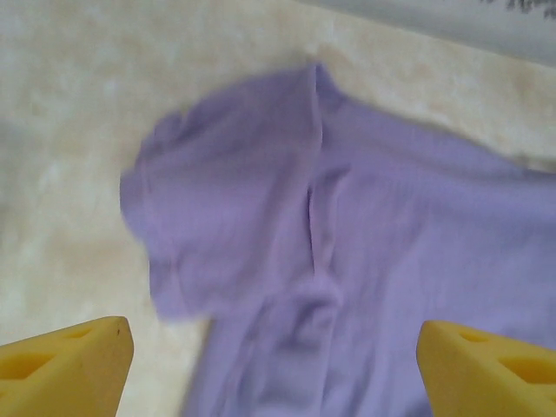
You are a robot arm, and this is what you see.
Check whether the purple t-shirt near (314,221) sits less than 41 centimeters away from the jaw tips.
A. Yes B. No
A
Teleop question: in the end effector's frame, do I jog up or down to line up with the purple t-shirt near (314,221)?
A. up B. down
B
